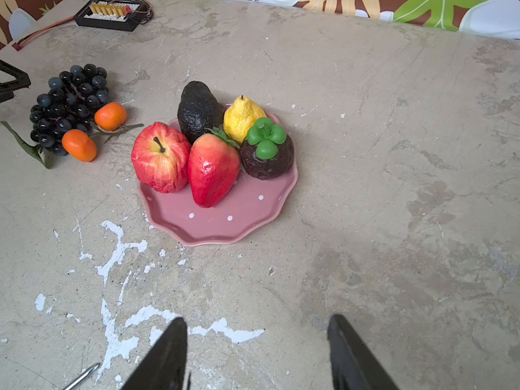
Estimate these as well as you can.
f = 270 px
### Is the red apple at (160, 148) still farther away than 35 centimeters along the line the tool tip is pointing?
No

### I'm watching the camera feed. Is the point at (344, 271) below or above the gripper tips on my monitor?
Above

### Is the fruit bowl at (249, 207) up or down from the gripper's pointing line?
Down

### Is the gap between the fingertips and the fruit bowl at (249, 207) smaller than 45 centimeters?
Yes

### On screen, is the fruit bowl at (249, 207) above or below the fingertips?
Above

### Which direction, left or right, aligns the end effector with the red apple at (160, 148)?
left

